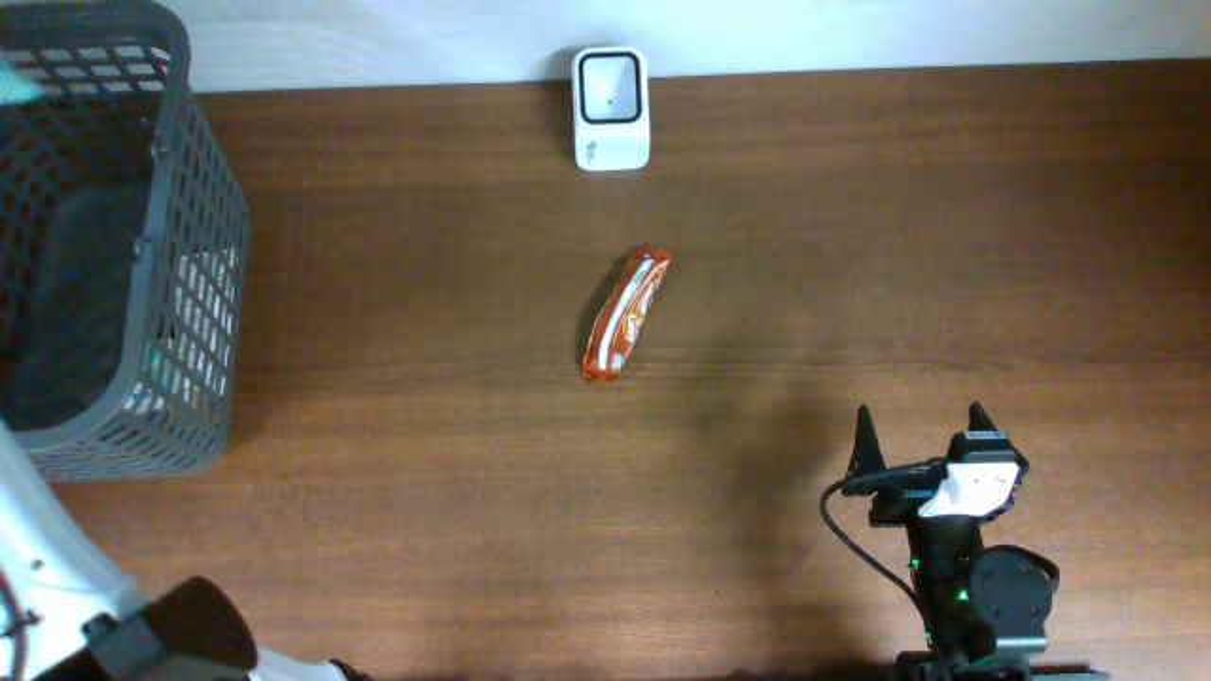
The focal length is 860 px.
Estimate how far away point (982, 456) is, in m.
0.765
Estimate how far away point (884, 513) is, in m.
0.723
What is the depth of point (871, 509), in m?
0.745
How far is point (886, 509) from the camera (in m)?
0.714
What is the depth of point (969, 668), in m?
0.665
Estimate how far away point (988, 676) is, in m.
0.653
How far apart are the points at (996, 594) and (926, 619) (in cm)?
9.8
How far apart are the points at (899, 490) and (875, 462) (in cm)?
3.0
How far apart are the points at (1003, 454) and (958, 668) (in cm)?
17.7
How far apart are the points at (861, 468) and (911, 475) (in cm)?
4.0
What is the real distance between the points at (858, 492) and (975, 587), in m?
0.150
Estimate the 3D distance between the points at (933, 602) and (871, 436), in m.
0.141
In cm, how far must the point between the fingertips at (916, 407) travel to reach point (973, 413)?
4.8
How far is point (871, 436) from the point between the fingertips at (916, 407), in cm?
6.7
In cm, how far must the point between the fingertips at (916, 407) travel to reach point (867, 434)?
6.8
